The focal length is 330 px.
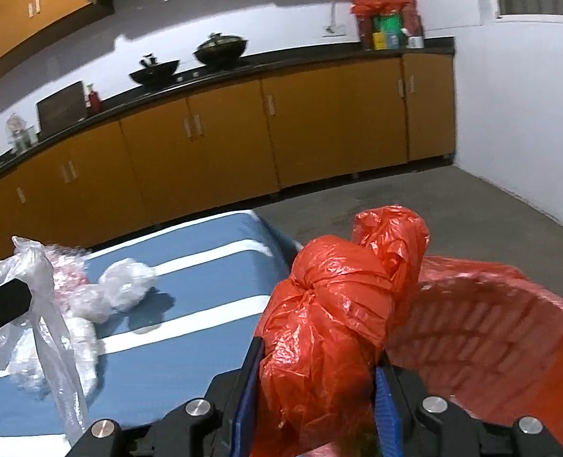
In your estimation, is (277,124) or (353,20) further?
(353,20)

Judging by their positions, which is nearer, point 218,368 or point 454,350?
point 218,368

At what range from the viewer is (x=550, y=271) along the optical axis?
0.90 m

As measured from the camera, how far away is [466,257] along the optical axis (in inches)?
43.69

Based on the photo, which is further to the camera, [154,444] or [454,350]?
[454,350]

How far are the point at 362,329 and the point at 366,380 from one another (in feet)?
0.05

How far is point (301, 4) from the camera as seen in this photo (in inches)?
73.67

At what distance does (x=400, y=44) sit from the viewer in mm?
1778

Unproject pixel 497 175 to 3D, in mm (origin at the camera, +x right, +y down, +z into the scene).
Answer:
(1220, -342, 1557)

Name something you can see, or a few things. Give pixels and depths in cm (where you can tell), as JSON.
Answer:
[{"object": "red bin", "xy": [556, 343], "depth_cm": 22.3}, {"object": "clear bag", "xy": [48, 337]}, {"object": "concrete floor", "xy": [503, 216], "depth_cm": 130.1}, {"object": "knotted red plastic bag", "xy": [339, 316], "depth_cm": 9.4}]

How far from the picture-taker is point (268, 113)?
1.65 meters

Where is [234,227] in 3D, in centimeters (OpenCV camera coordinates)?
(-7.4, -0.2, 51.0)

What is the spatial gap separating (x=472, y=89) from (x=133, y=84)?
7.033 feet

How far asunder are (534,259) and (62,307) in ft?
4.64

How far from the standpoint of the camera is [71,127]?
1.48 m

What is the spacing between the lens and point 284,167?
5.896 feet

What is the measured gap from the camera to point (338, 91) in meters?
1.65

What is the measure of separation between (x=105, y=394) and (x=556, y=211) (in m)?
1.76
